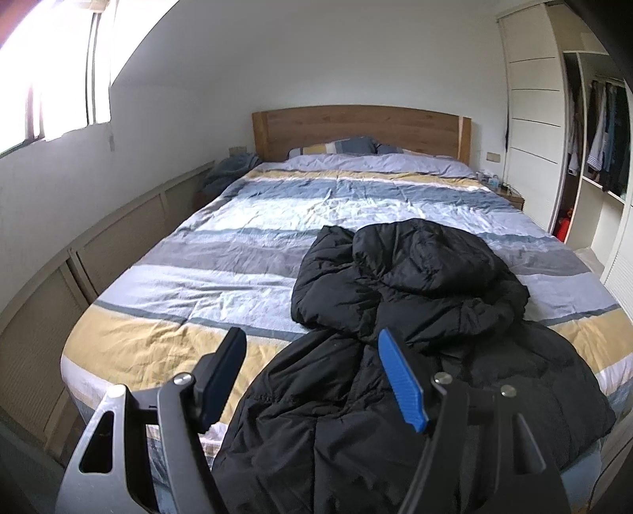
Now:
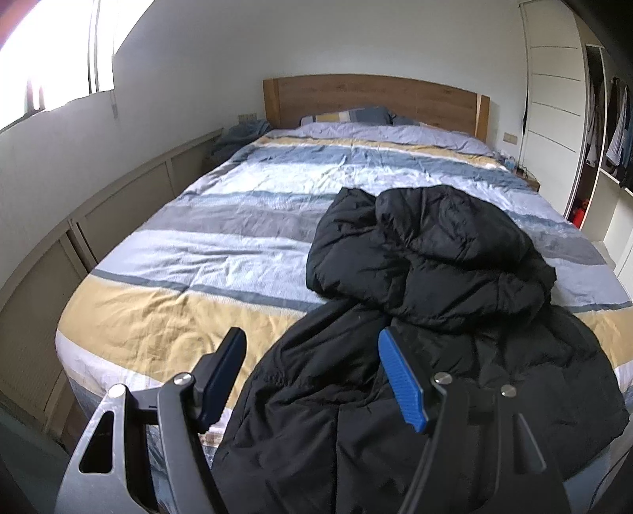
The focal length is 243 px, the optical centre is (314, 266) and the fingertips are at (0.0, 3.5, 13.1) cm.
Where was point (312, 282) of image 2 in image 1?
[296, 315]
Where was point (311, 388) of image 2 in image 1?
[293, 404]
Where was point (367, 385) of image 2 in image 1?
[342, 401]
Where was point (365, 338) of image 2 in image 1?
[340, 362]
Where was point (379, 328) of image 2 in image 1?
[353, 353]
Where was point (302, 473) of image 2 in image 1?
[285, 469]
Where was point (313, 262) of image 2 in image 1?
[296, 297]
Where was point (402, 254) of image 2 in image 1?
[375, 287]
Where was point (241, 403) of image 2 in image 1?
[236, 418]
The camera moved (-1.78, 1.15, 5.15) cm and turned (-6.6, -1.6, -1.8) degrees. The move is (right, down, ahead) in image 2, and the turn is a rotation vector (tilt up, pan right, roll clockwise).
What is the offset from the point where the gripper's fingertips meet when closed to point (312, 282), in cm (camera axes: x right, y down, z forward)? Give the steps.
In image 1: (296, 315)
Lens distortion: small
With the camera's turn undone = (296, 315) rotated by (6.6, 1.6, 1.8) degrees = (302, 286)
Shift in x = 302 − 312 = -10 px
Pixels from centre = 302 − 314 = -12 px
Depth = (focal length × move right − pixels from centre × move ahead) / shift = (243 × (-1.78) − (-12) × 5.15) / (-10) = (-432.54 − (-61.8)) / (-10) = -370.74 / (-10) = 37.1 cm
Right of the camera = (x − centre x) × depth / focal length = (312 − 314) × 37.1 / 243 = -0.3 cm
Down from the camera = (y − centre y) × depth / focal length = (282 − 266) × 37.1 / 243 = 2.4 cm
Offset = (right, down, depth) − fingertips = (-0.3, 2.4, 37.1) − (0.0, 3.5, 13.1) = (-0.3, -1.1, 24.0) cm
Would closing now pinch that exact spot? no
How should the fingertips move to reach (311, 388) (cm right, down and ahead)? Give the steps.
In image 1: (293, 404)
Lens distortion: too large to triangulate
Estimated depth ≈ 21.5 cm
Right of the camera ≈ -0.3 cm
Down from the camera ≈ 11.8 cm
Offset = (right, down, depth) − fingertips = (-0.3, 11.8, 21.5) − (0.0, 3.5, 13.1) = (-0.3, 8.3, 8.4) cm
Would closing now pinch that exact spot? no
